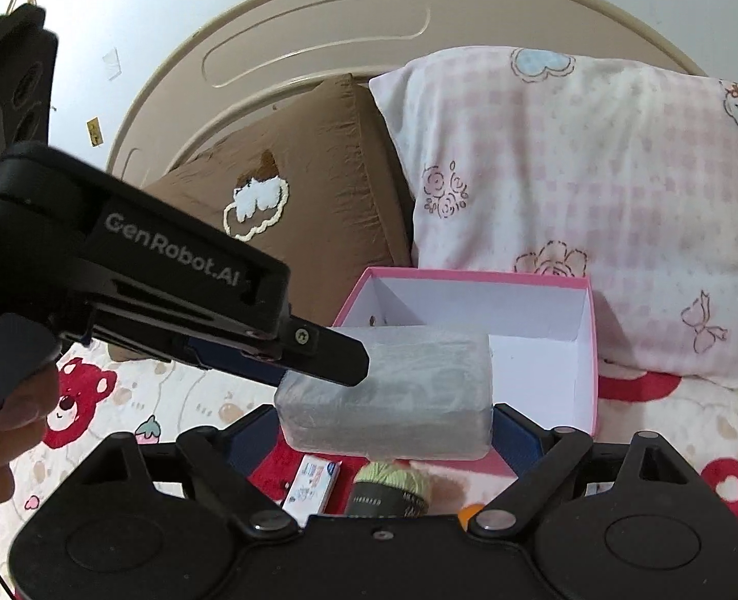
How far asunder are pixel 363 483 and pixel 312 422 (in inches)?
9.22

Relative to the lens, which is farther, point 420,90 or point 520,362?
point 520,362

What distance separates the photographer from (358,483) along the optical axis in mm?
329

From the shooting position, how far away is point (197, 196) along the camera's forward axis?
617mm

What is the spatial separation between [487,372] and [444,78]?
1.300 feet

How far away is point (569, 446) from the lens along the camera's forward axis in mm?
77

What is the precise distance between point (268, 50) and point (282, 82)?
0.065m

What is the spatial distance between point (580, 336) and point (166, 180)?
2.590 feet

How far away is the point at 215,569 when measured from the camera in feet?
0.135

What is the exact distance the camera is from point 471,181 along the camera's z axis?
425 millimetres

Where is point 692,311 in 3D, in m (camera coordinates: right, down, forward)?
(0.378, 0.006, 0.329)

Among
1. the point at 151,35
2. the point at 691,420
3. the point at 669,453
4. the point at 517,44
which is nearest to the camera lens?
the point at 669,453

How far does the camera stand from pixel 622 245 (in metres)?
0.372

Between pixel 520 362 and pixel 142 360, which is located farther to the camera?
pixel 142 360

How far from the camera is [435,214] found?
18.93 inches

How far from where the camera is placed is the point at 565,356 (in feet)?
1.449

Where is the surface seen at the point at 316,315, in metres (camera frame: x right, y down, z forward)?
(-0.078, 0.022, 0.559)

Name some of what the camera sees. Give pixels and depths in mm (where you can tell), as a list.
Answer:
- green yarn ball (392, 476): 325 mm
- small white-and-blue packet (313, 484): 379 mm
- pink box (587, 358)
